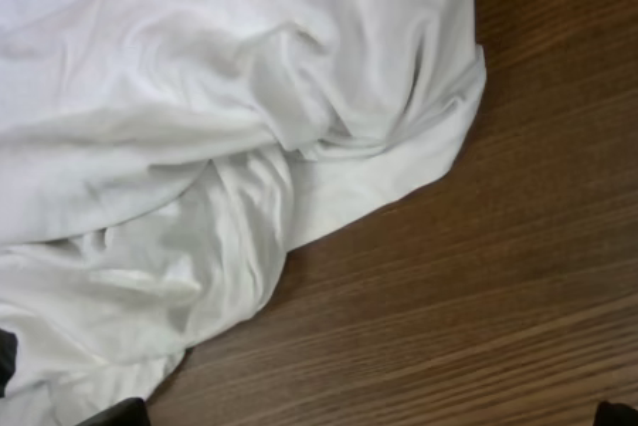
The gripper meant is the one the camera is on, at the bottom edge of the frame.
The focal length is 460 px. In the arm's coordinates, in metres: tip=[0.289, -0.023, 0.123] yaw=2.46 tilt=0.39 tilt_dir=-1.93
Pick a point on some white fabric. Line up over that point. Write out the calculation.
White fabric: pixel (169, 134)
Where the gripper would land: (418, 307)
Gap right in the image ≈ -0.132 m
Gap up in the image ≈ 0.088 m
Image right, in the arm's axes = (cos(yaw), sin(yaw)) = (cos(2.46), sin(2.46)) = (-0.777, 0.630)
Image up, in the arm's axes = (-sin(yaw), cos(yaw)) = (-0.630, -0.777)
Move = gap right × image right + gap up × image up = -0.132 × (-0.777, 0.630) + 0.088 × (-0.630, -0.777) = (0.047, -0.152) m
New position = tip + move = (0.289, -0.023) + (0.047, -0.152) = (0.336, -0.175) m
Length of the move = √(0.047² + (-0.152)²) = 0.159 m
Lined up already (within 0.02 m)? 0.159 ≥ 0.02, so no
